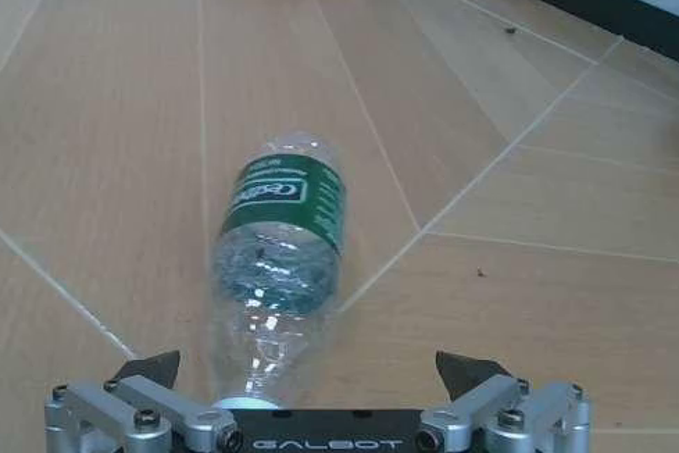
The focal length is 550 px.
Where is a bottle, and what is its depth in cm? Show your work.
Pixel: (278, 250)
Opposite edges: (212, 267), (338, 273)
Size in the image = √((338 − 212)² + (273 − 267)²) = 126 px
True size ≈ 5.6 cm
Distance = focal length × true size ÷ size in the image = 550 × 5.6 ÷ 126 = 24.4 cm
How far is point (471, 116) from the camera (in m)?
0.520
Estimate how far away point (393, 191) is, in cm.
38.9
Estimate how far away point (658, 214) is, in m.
0.466
